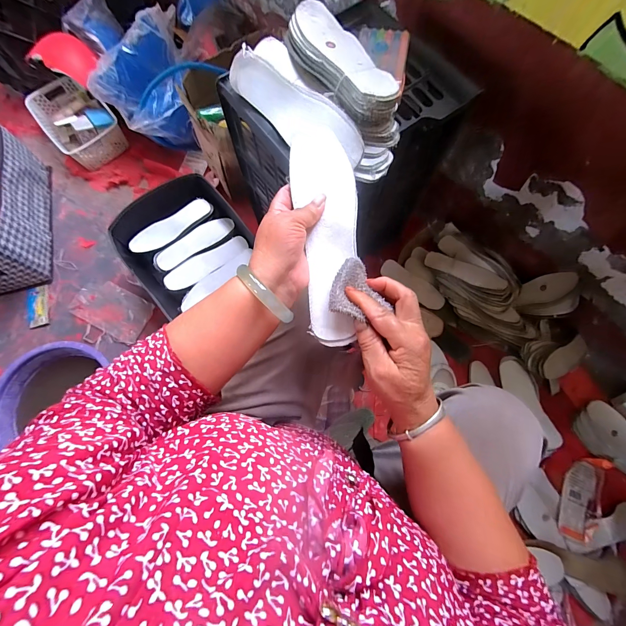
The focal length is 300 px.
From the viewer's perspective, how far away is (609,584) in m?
0.683

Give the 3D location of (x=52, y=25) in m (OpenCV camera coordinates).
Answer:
(-0.887, -0.982, 1.013)

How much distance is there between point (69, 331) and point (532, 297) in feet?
4.301

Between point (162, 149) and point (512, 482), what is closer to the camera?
point (512, 482)

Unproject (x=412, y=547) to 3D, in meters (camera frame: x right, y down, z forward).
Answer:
(0.078, 0.183, 0.232)

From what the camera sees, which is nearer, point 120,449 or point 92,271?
point 120,449

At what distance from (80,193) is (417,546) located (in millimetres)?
1268

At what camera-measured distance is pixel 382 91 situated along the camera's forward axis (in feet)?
1.234

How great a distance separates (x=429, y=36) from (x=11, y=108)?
1434 mm

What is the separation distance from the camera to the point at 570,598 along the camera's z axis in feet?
2.227

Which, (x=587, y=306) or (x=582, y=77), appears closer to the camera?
(x=582, y=77)

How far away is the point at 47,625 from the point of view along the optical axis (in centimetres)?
11.8

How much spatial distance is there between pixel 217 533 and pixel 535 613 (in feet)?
0.903

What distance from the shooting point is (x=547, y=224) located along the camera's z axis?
0.690m

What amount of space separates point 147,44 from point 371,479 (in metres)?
1.080

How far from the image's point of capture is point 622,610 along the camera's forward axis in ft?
2.206

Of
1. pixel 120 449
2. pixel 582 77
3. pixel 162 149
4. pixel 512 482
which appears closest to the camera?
pixel 120 449

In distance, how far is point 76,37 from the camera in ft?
2.967

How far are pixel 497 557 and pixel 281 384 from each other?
273 millimetres

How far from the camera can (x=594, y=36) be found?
1.449 ft

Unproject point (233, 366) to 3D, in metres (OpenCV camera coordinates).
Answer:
(-0.081, 0.055, 0.301)

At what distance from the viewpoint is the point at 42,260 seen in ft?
2.779

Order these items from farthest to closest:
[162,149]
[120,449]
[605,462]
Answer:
[162,149] > [605,462] > [120,449]
